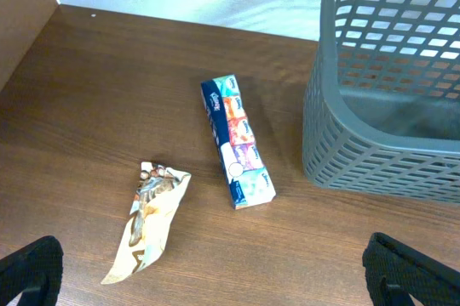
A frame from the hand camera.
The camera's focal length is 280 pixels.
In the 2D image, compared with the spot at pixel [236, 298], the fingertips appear higher.
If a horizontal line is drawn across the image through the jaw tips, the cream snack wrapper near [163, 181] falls above it.
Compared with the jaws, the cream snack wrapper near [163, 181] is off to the left.
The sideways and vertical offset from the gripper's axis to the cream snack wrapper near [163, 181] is 4 inches left and 7 inches down.
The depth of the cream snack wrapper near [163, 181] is 19 inches.
